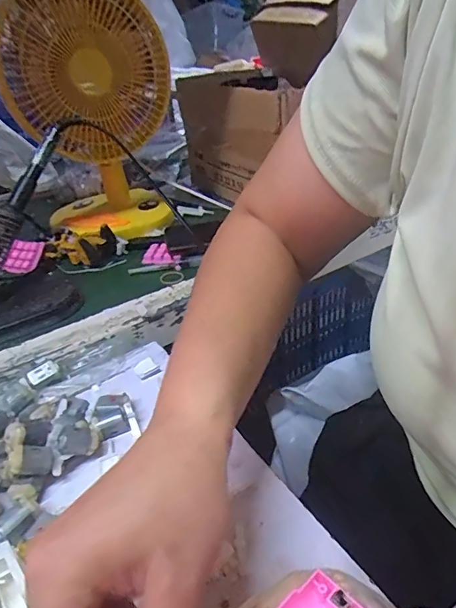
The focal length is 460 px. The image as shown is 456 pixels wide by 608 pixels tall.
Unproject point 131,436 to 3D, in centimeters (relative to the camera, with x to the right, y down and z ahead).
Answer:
(-7.9, 10.9, 37.6)

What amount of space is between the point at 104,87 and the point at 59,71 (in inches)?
3.46

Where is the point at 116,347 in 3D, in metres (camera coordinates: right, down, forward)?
(-0.112, 0.045, 0.468)

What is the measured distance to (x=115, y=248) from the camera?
2.150 ft

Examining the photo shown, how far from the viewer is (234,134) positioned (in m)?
0.719

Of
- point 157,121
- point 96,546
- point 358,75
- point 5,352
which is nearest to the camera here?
point 96,546

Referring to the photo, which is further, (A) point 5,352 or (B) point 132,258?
(B) point 132,258

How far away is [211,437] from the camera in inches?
8.18

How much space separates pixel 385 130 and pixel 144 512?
232 mm

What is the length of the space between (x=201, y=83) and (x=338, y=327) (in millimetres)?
674

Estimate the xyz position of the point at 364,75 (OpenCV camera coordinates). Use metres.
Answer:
(0.076, -0.125, 0.254)

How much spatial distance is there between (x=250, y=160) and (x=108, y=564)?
0.664 metres

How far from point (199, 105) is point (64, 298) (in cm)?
52.7

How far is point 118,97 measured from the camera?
25.27 inches

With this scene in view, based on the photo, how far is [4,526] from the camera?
295 millimetres

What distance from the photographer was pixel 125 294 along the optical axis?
0.560 metres

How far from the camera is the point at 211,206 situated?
0.794 meters

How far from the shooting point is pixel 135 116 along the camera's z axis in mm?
688

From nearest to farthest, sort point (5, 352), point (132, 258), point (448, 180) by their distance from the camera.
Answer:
point (448, 180) → point (5, 352) → point (132, 258)

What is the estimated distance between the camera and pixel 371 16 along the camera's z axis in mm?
247

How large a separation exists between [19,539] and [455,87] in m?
0.352

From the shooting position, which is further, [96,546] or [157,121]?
[157,121]

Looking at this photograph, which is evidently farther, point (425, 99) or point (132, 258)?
point (132, 258)
